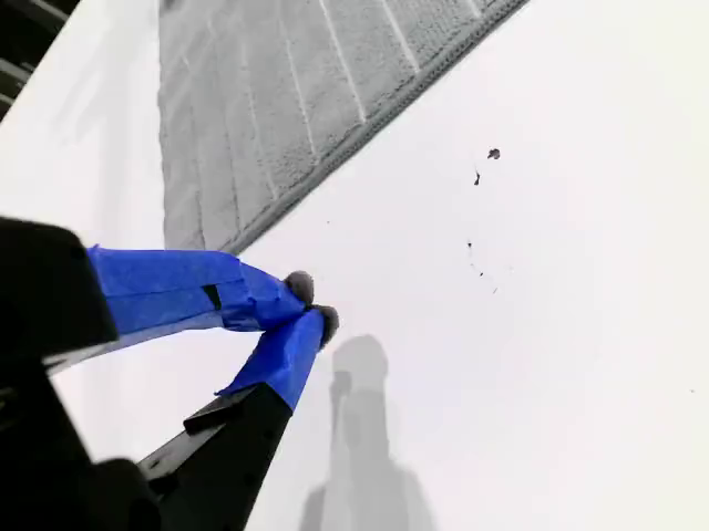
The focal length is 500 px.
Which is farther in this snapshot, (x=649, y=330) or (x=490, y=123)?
(x=490, y=123)

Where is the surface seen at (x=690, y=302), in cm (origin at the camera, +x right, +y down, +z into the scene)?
(6.9, 0.8, 10.4)

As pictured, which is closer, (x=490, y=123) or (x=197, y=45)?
(x=490, y=123)

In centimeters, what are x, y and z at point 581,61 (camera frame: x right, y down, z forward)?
(6.1, -5.6, 13.7)

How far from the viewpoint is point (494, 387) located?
126 millimetres

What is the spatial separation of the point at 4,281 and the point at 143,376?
0.20 m

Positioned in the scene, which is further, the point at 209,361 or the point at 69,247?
the point at 209,361

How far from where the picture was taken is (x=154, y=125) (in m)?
0.34

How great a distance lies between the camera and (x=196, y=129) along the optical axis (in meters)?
0.29

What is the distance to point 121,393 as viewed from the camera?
25.2cm

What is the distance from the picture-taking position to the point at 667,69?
122 millimetres

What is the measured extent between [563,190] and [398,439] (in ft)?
0.26

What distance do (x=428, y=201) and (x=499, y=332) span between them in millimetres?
49

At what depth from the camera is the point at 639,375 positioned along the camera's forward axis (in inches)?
4.20

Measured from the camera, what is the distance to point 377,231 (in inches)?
6.66

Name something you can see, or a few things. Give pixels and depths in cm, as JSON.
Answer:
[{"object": "towel", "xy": [278, 100], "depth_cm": 23.3}]

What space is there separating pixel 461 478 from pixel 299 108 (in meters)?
0.16

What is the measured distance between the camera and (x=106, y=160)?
15.41 inches
